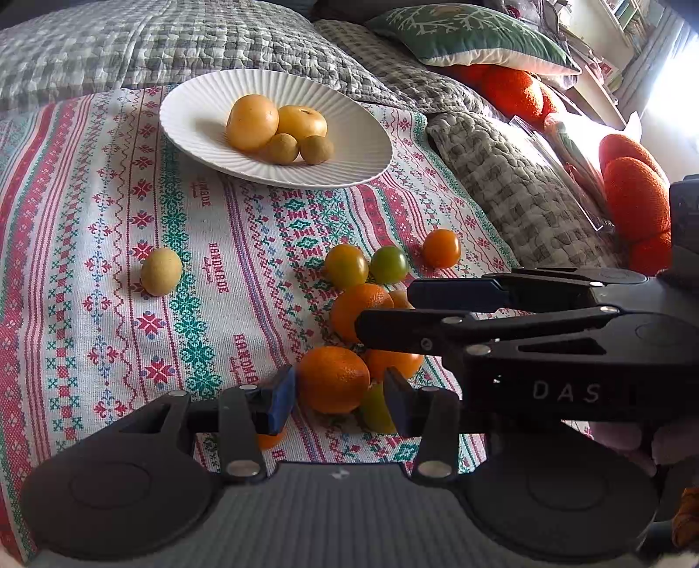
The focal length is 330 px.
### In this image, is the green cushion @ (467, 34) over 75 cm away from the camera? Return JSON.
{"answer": false}

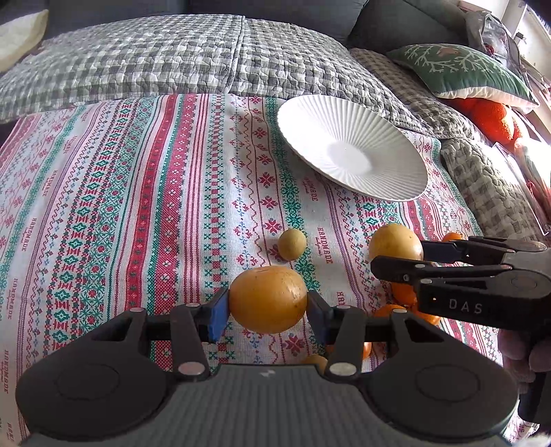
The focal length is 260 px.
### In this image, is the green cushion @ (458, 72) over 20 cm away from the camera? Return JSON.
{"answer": true}

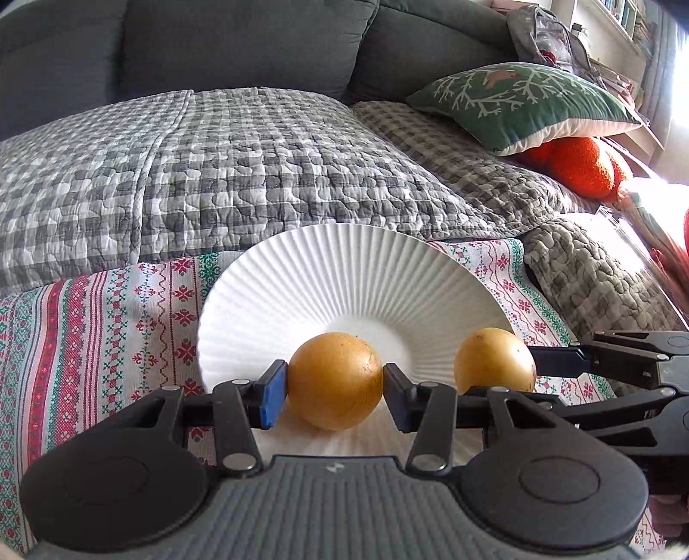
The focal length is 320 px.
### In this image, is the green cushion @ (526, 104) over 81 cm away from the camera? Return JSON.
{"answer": false}

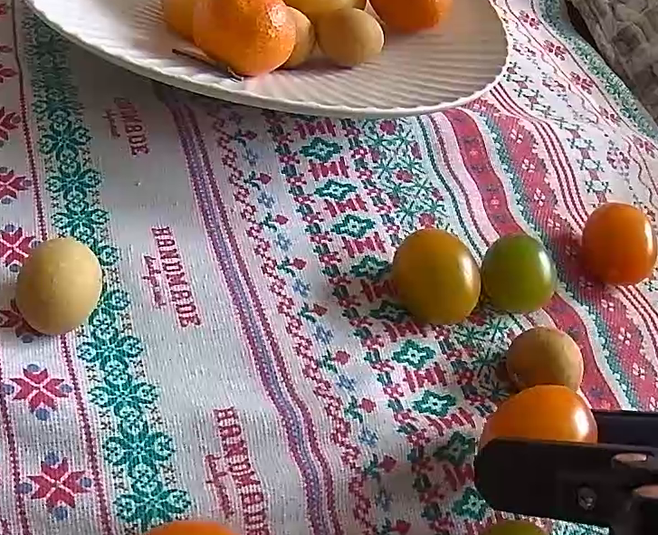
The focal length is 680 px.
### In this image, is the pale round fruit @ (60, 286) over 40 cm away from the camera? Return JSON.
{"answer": false}

